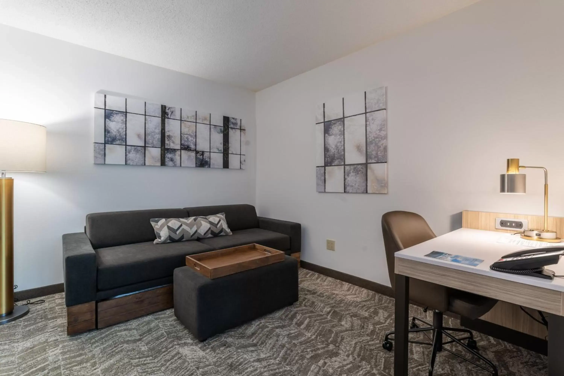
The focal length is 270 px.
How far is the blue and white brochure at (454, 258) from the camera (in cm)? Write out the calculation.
Endpoints: (428, 253), (480, 263)
Actual size ~ 24.0 cm
Size in pixels = sqrt((480 - 428)**2 + (263 - 253)**2) = 53 px
Distance from the camera = focal length * actual size / size in pixels = 270 * 24.0 / 53 = 122.3 cm
